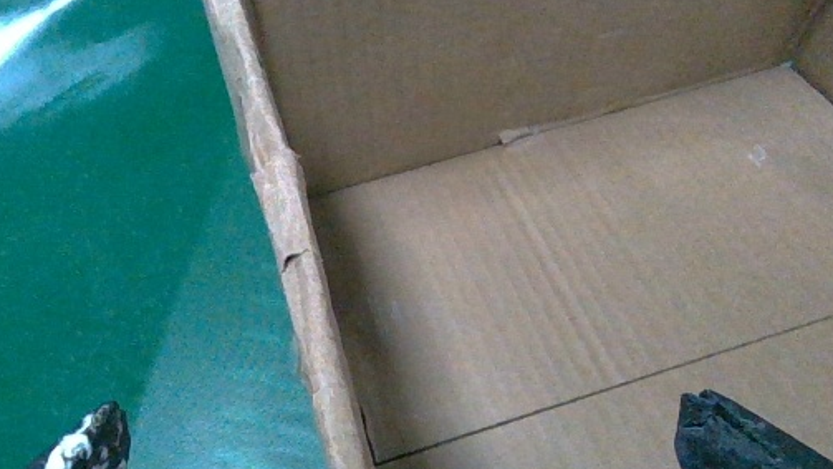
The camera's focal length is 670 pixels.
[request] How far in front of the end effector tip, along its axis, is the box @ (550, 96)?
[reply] 26.9cm more.
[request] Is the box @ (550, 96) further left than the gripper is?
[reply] no
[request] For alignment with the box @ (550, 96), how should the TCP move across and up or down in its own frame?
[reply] It's 9.6cm right and 2.8cm down in the gripper's frame.
